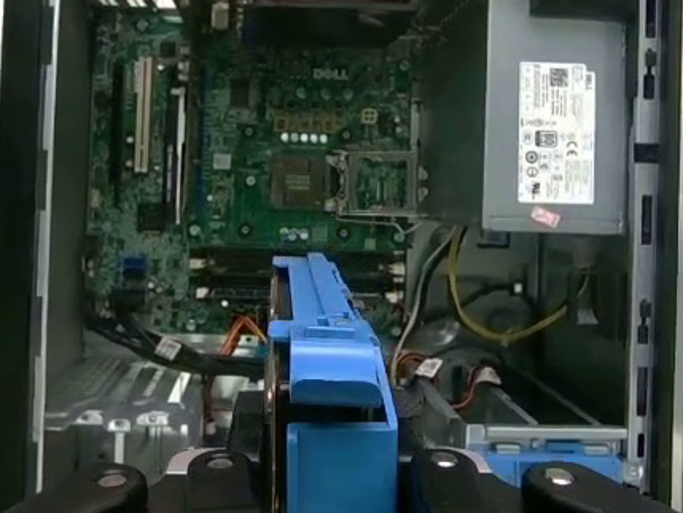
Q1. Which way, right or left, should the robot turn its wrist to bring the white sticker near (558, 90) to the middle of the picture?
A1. right

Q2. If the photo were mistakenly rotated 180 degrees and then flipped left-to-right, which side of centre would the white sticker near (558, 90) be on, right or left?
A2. right

